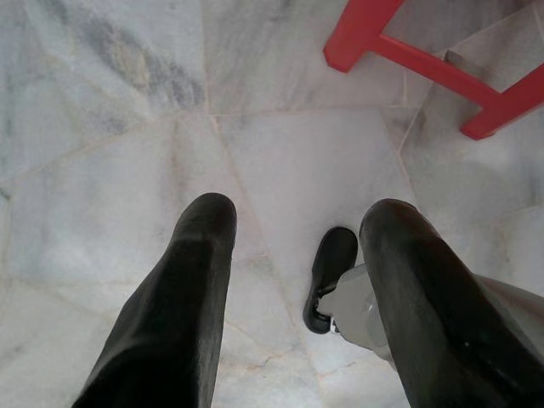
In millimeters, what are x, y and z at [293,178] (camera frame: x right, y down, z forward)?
(35, -49, 644)

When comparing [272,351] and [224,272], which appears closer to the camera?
[224,272]

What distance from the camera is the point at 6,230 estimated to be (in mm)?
665

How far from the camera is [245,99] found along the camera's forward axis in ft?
2.110

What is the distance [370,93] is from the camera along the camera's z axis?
2.091 ft

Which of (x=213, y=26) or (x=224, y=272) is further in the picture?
(x=213, y=26)

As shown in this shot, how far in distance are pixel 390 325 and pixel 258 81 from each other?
2.022 feet

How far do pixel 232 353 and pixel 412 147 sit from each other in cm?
51.5

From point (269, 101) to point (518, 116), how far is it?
0.404 metres

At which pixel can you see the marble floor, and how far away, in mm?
[127, 127], 652 mm

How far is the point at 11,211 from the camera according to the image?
26.15 inches

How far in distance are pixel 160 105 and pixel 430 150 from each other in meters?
0.515

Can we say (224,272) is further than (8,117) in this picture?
No

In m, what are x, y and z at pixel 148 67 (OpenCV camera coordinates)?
(-0.240, -0.259, 0.648)

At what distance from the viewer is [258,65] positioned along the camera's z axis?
0.641 meters

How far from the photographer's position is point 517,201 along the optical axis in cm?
64.2

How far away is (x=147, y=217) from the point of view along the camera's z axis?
2.147ft

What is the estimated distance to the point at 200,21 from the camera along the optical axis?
64.4 cm
